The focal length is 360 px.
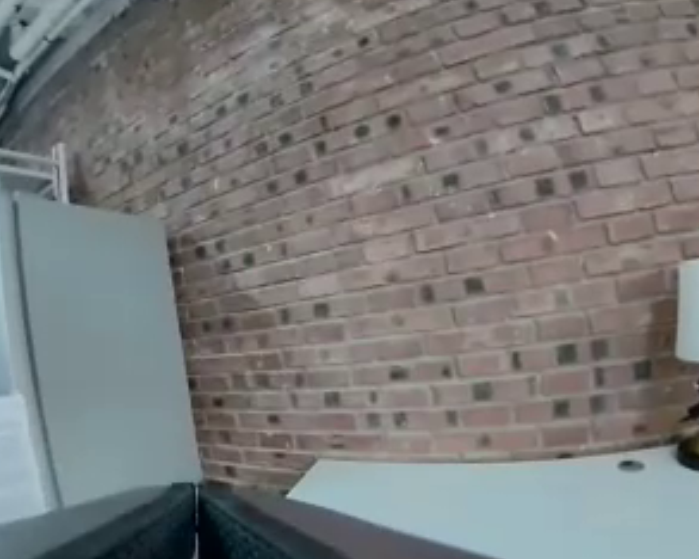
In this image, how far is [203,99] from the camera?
1.024 metres

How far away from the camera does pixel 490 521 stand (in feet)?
2.031

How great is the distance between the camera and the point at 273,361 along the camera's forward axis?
980 millimetres

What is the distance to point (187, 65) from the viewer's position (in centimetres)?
103.8

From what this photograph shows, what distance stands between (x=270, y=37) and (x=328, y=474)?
1.230 metres

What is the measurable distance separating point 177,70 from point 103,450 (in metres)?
1.214

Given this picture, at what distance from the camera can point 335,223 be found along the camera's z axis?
0.939m

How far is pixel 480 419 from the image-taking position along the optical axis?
86.0 cm

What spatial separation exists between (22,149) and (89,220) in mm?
1317

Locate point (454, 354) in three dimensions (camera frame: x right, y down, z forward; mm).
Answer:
(248, 170, 877)

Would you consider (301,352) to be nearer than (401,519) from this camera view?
No

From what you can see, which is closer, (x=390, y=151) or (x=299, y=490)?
(x=299, y=490)

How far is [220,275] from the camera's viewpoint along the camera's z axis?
3.334 ft

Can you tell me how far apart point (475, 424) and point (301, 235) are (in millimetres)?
630

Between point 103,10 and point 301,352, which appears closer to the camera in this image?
point 301,352

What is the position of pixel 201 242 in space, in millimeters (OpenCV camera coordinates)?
(-440, -118, 1032)

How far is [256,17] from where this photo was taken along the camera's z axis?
978 millimetres

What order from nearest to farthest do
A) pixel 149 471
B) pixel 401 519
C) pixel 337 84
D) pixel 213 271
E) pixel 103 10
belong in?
pixel 401 519
pixel 149 471
pixel 337 84
pixel 213 271
pixel 103 10

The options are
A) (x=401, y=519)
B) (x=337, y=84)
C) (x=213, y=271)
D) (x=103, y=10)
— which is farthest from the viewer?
(x=103, y=10)

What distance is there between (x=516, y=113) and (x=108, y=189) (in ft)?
4.318

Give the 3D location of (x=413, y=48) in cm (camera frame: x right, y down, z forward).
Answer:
(19.6, -57.2, 88.2)

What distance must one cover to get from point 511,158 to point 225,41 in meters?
0.892

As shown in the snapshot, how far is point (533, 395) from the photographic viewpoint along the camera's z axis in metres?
0.834
